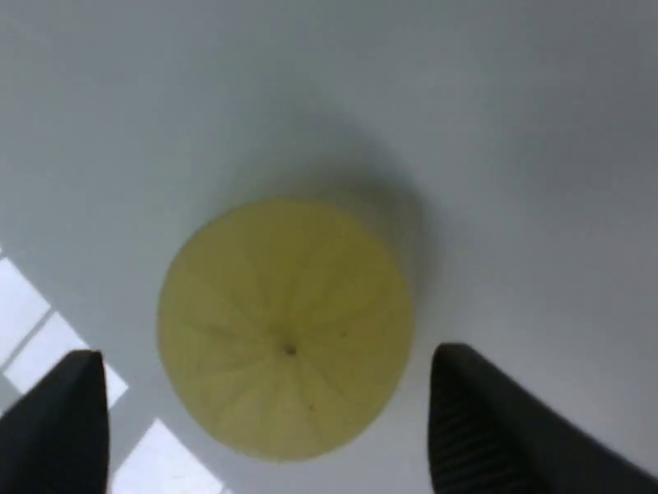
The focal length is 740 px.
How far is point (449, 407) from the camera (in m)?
0.11
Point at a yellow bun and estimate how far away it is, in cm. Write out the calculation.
Position in the image: (284, 303)
Endpoints: (232, 211), (339, 445)
Size in the image = √((339 - 232)² + (445 - 211)²) = 257 px
Actual size ≈ 5.8 cm
Distance = focal length × actual size / size in the image = 740 × 5.8 / 257 = 16.7 cm
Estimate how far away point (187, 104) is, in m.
0.19
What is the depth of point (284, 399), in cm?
16.4
